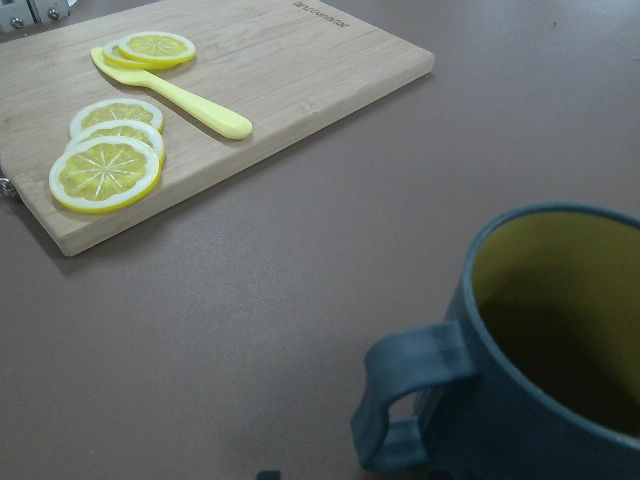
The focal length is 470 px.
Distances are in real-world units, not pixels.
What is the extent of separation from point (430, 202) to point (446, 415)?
0.166 m

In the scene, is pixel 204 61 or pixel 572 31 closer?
pixel 204 61

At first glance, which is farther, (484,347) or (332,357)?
(332,357)

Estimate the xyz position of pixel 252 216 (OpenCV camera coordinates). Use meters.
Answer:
(-0.041, -0.016, 0.280)

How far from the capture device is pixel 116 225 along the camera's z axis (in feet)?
0.845

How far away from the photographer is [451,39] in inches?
18.04

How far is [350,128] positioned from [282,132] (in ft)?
0.194

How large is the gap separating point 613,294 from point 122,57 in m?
0.350

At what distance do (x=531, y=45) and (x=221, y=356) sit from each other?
1.412 feet

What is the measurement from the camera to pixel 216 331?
22.6 cm

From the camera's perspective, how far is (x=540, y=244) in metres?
0.164

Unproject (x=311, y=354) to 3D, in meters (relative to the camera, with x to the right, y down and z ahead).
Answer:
(-0.004, 0.053, 0.220)

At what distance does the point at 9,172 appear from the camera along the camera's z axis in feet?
0.886

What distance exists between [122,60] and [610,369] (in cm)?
35.7

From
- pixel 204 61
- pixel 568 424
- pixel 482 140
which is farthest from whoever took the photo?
pixel 204 61

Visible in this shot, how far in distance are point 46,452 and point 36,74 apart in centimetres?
28.2

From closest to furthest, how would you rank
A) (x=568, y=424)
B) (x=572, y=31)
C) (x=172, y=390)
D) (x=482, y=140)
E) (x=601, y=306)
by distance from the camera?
(x=568, y=424), (x=601, y=306), (x=172, y=390), (x=482, y=140), (x=572, y=31)

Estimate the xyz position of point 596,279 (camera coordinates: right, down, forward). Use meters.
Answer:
(0.100, 0.013, 0.168)

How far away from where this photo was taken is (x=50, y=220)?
9.68 inches

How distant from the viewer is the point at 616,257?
159 millimetres

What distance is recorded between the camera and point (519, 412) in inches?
4.75

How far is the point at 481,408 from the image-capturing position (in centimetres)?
13.4

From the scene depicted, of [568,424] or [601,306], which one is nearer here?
[568,424]
